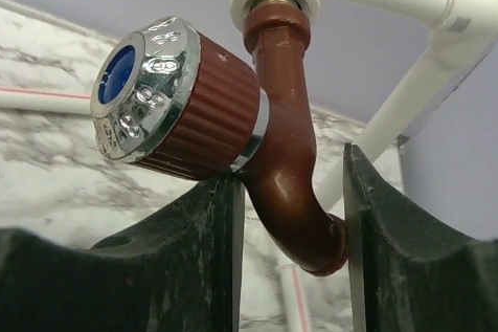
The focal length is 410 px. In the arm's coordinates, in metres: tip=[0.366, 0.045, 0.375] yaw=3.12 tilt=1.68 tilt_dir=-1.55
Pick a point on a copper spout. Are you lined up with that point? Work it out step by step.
Copper spout: pixel (276, 176)
Going straight down, the gripper lands at: (294, 159)
Error right in the image: about -0.011 m
Error up in the image: about -0.021 m
Image right, in the arm's axes = (cos(yaw), sin(yaw)) = (cos(3.12), sin(3.12)) = (-1.000, 0.022)
Image up, in the arm's axes = (-sin(yaw), cos(yaw)) = (-0.022, -1.000)
Move = error right * image right + error up * image up = -0.011 * (-1.000, 0.022) + (-0.021) * (-0.022, -1.000) = (0.011, 0.021) m
Target = tip + move = (0.366, 0.045) + (0.011, 0.021) = (0.377, 0.066) m
Distance to move = sqrt(0.011^2 + 0.021^2) = 0.024 m
Lined up (within 0.02 m)? 0.024 >= 0.02, so no
